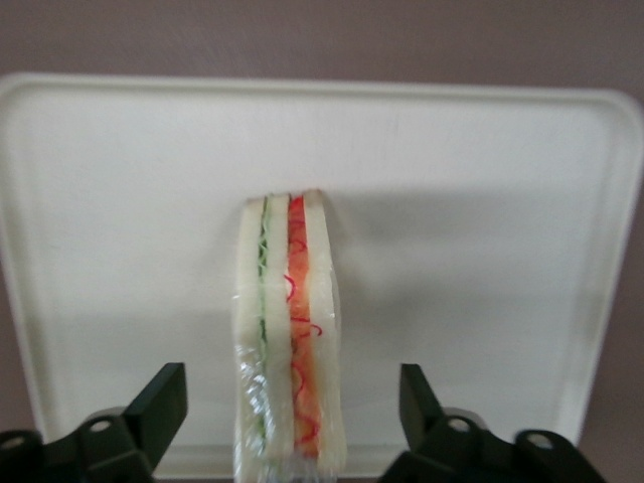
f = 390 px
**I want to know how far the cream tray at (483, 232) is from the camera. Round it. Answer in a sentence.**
The cream tray at (483, 232) appears at a camera distance of 25 cm.

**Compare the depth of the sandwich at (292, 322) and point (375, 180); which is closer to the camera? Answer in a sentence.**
When the sandwich at (292, 322) and point (375, 180) are compared by distance to the camera, the closer is the sandwich at (292, 322).

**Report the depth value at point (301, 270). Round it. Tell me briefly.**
The scene depth at point (301, 270) is 20 cm.

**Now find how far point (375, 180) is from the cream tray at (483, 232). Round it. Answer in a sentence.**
The vector from the cream tray at (483, 232) to point (375, 180) has a length of 8 cm.

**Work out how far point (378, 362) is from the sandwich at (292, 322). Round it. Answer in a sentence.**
The actual distance between point (378, 362) and the sandwich at (292, 322) is close to 11 cm.

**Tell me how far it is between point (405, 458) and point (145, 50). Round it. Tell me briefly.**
The straight-line distance between point (405, 458) and point (145, 50) is 23 cm.

